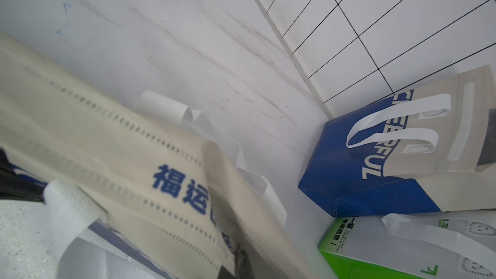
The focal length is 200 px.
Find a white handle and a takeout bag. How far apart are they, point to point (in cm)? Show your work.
White handle: at (438, 102), depth ≈ 28.5 cm
Takeout bag: at (395, 159), depth ≈ 27.7 cm
Offset across the image ≈ 10.2 cm
Depth offset = 28.5 - 27.7 = 0.8 cm
Total distance = √(offset across the image² + depth offset²) = √(10.2² + 0.8²) = 10.2 cm
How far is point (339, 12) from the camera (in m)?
0.427
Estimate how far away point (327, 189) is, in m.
0.382
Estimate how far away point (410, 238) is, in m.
0.288
